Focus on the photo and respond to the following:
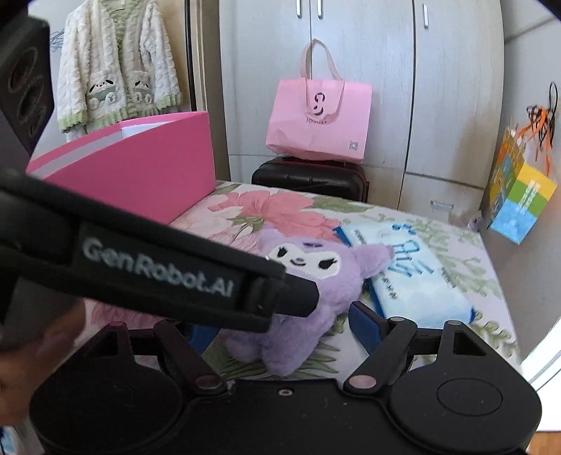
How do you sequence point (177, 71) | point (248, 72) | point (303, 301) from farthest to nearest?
point (177, 71), point (248, 72), point (303, 301)

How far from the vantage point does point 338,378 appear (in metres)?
0.134

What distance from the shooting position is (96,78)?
2.033ft

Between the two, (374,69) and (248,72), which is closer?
(374,69)

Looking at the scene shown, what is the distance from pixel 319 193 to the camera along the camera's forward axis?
0.752 metres

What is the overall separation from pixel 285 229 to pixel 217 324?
0.201 m

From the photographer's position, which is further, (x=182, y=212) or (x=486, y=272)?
(x=182, y=212)

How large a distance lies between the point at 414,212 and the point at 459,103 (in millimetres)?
458

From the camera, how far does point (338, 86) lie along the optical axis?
68.2 centimetres

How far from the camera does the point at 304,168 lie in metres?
0.772

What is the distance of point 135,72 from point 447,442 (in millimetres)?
1221

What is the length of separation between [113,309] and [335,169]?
2.336 ft

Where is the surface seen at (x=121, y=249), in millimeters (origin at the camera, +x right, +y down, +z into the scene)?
(-35, 0, 48)

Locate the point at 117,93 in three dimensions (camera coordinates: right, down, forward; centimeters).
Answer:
(-63.2, -58.9, 71.0)

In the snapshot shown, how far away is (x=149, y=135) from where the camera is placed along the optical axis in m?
0.210

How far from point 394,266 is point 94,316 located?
0.791ft

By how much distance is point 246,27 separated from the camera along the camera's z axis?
2.251 feet

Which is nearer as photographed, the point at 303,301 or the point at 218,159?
the point at 303,301

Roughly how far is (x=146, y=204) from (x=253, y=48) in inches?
33.03

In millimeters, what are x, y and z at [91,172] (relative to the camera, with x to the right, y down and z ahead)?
(-156, -62, 163)

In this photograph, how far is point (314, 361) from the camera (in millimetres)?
144

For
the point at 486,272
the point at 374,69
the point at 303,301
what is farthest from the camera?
the point at 374,69

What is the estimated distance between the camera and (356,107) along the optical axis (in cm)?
67.5
